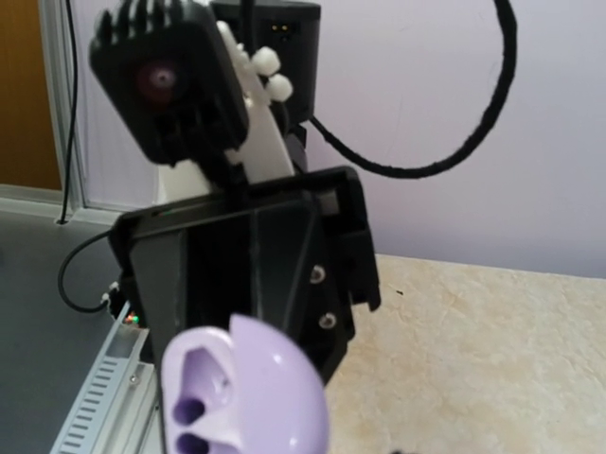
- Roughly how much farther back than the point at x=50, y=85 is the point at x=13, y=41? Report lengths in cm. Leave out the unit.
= 45
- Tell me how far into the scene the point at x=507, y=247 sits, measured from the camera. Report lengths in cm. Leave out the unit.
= 79
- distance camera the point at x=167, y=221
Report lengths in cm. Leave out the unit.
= 17
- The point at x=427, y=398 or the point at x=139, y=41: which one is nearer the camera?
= point at x=139, y=41
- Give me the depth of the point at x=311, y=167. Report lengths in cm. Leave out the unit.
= 72
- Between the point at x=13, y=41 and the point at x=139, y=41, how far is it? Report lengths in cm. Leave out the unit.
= 128
